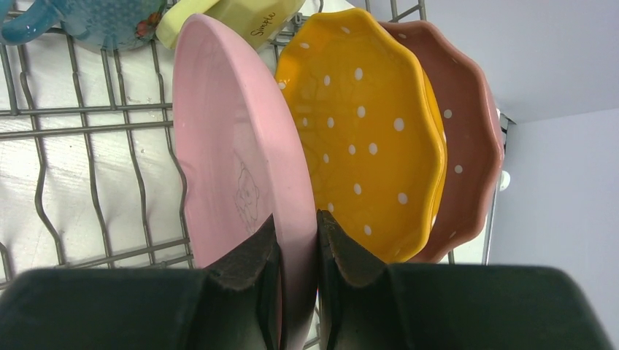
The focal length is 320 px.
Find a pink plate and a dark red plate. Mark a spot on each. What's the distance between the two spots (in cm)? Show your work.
Pink plate: pixel (233, 146), depth ≈ 20.3 cm
Dark red plate: pixel (468, 146), depth ≈ 19.8 cm
Gap across the image ≈ 14.8 cm
Depth gap = 20.3 - 19.8 = 0.5 cm
Straight-line distance = √(gap across the image² + depth gap²) = √(14.8² + 0.5²) = 14.8 cm
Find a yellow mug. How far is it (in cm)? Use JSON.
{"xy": [233, 19], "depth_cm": 22.9}
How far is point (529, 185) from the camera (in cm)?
55.1
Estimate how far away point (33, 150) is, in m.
0.226
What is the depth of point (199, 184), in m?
0.249
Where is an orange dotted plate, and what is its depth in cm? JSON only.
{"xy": [365, 125], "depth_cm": 21.4}
